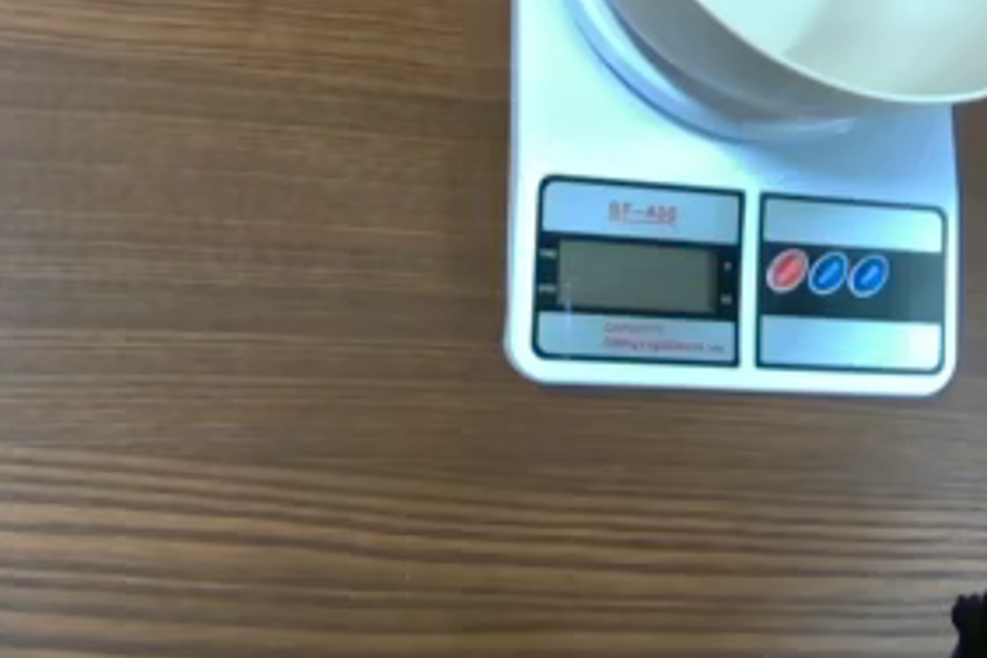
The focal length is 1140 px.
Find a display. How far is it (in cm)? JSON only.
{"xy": [614, 278], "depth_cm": 34.7}
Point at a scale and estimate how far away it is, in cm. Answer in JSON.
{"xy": [729, 246], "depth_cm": 35.6}
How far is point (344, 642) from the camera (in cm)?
32.8
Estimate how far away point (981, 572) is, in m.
0.38
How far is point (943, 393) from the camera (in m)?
0.39
